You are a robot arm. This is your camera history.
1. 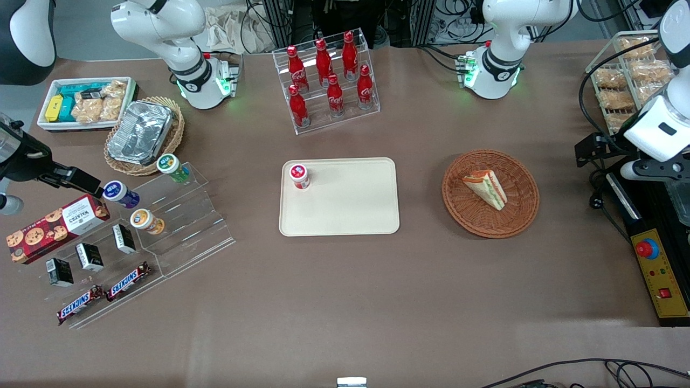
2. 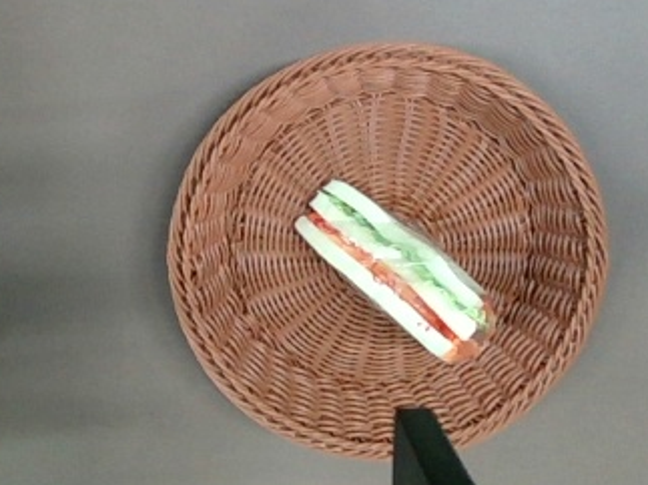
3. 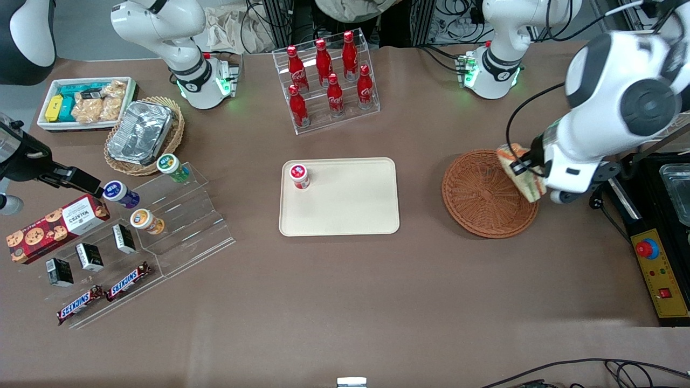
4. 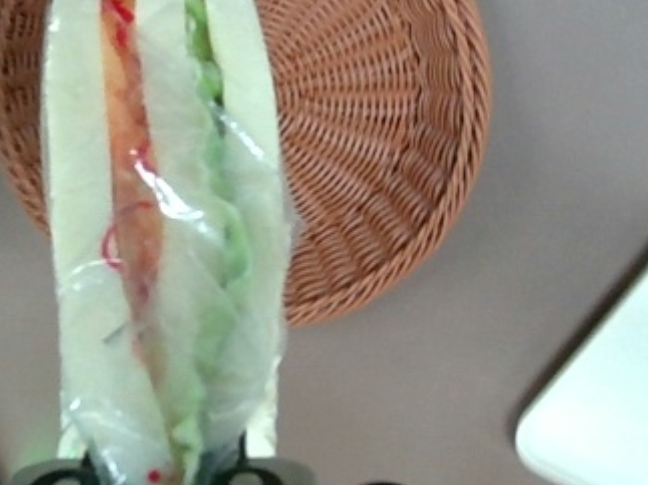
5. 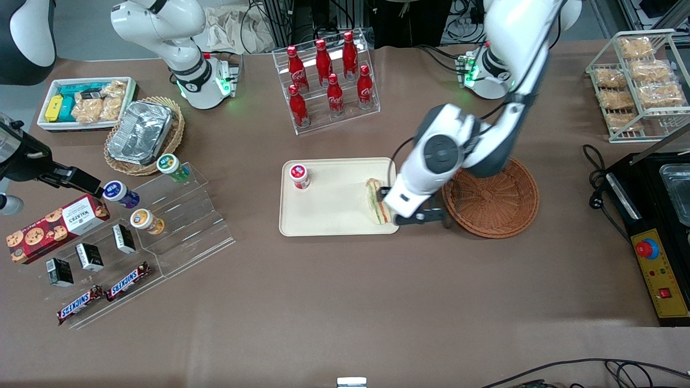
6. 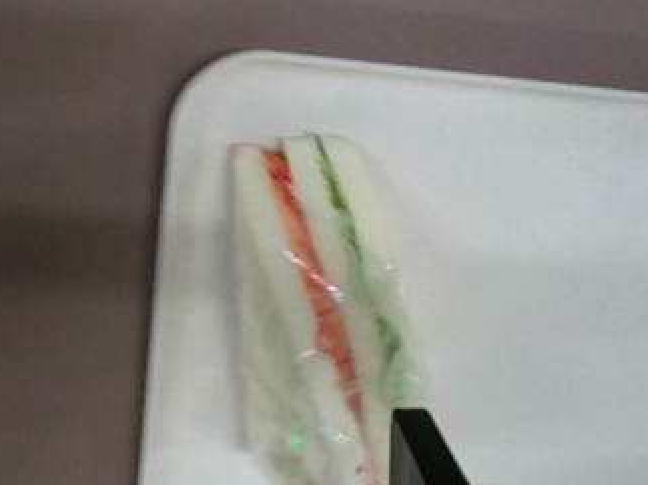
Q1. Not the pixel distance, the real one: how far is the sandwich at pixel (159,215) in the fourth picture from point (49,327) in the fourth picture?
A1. Approximately 49.1 cm

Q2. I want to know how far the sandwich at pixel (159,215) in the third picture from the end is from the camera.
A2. Approximately 12.6 cm

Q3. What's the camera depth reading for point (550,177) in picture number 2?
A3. Approximately 53.6 cm

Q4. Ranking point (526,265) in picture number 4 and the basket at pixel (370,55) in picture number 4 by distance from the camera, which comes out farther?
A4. Point (526,265) in picture number 4

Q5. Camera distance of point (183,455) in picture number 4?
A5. Approximately 12.0 cm

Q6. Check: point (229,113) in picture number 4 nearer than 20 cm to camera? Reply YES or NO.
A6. YES

